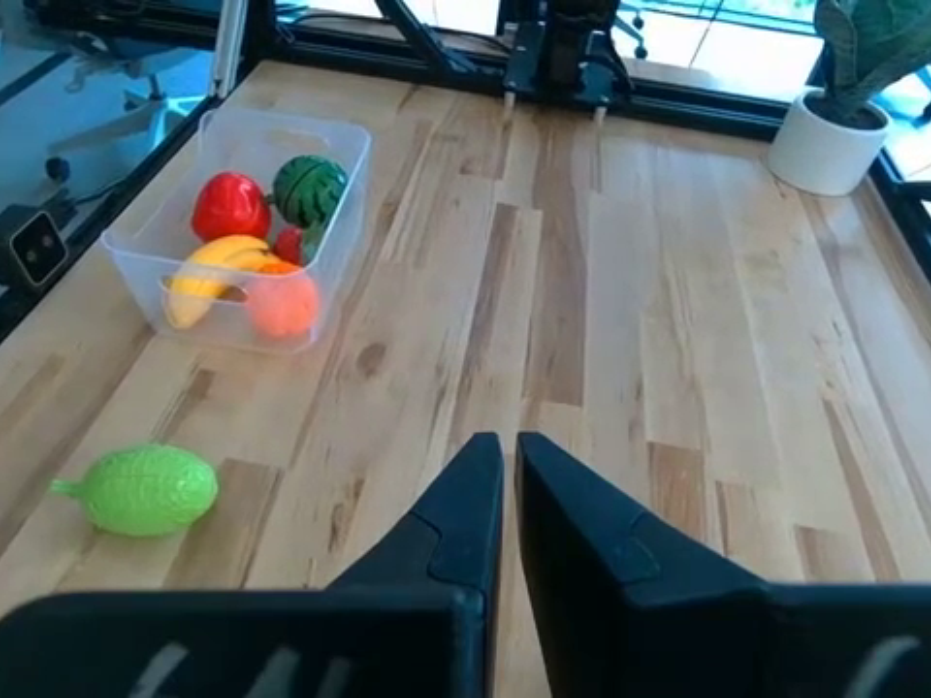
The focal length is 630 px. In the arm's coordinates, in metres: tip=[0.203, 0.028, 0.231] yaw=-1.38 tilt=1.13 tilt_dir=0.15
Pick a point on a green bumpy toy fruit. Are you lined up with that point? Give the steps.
Green bumpy toy fruit: at (146, 491)
Spot straight below the gripper: below the picture
Gap right in the picture ≈ -0.149 m
Gap up in the picture ≈ 0.111 m
Picture right, in the arm's axes = (cos(yaw), sin(yaw)) = (cos(-1.38), sin(-1.38)) = (0.190, -0.982)
Picture up, in the arm's axes = (-sin(yaw), cos(yaw)) = (0.982, 0.190)
Move = gap right * picture right + gap up * picture up = -0.149 * (0.190, -0.982) + 0.111 * (0.982, 0.190) = (0.081, 0.167) m
Target = tip + move = (0.203, 0.028) + (0.081, 0.167) = (0.284, 0.195) m
Distance to move = sqrt(0.081^2 + 0.167^2) = 0.186 m
Lined up (within 0.02 m)? 0.186 >= 0.02, so no
